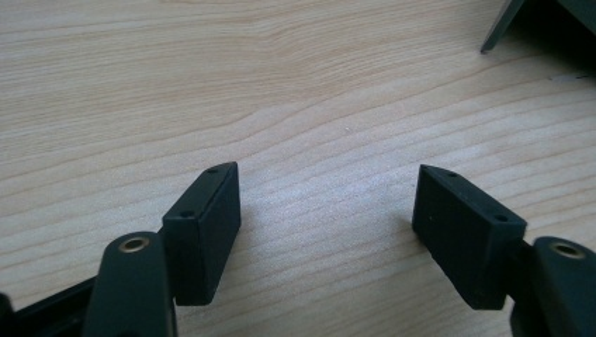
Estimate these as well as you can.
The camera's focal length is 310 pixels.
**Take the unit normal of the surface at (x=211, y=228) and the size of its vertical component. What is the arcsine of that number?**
approx. 6°

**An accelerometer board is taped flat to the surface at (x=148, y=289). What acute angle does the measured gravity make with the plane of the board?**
approx. 52°

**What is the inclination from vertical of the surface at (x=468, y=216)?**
approx. 6°

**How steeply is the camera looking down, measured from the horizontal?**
approx. 61°

